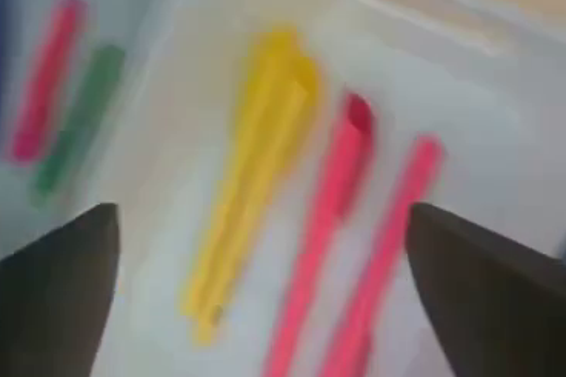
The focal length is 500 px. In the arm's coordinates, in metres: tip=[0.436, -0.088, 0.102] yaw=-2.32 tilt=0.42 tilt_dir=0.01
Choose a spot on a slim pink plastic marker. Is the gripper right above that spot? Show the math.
Slim pink plastic marker: at (348, 157)
Spot straight below the gripper: (321, 170)
Offset right in the image: about 0.012 m
Offset up in the image: about 0.007 m
Image right, in the arm's axes = (cos(yaw), sin(yaw)) = (cos(-2.32), sin(-2.32)) = (-0.681, -0.732)
Image up, in the arm's axes = (-sin(yaw), cos(yaw)) = (0.732, -0.681)
Move = offset right * image right + offset up * image up = 0.012 * (-0.681, -0.732) + 0.007 * (0.732, -0.681) = (-0.003, -0.014) m
Goal = tip + move = (0.436, -0.088) + (-0.003, -0.014) = (0.433, -0.102) m
Distance to move = sqrt((-0.003)^2 + (-0.014)^2) = 0.014 m
Lined up (within 0.02 m)? 0.014 < 0.02, so yes
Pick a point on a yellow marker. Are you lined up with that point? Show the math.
Yellow marker: at (289, 114)
Spot straight below the gripper: (321, 170)
Offset right in the image: about -0.013 m
Offset up in the image: about 0.025 m
Image right, in the arm's axes = (cos(yaw), sin(yaw)) = (cos(-2.32), sin(-2.32)) = (-0.681, -0.732)
Image up, in the arm's axes = (-sin(yaw), cos(yaw)) = (0.732, -0.681)
Move = offset right * image right + offset up * image up = -0.013 * (-0.681, -0.732) + 0.025 * (0.732, -0.681) = (0.027, -0.008) m
Goal = tip + move = (0.436, -0.088) + (0.027, -0.008) = (0.463, -0.096) m
Distance to move = sqrt(0.027^2 + (-0.008)^2) = 0.028 m
Lined up (within 0.02 m)? 0.028 >= 0.02, so no
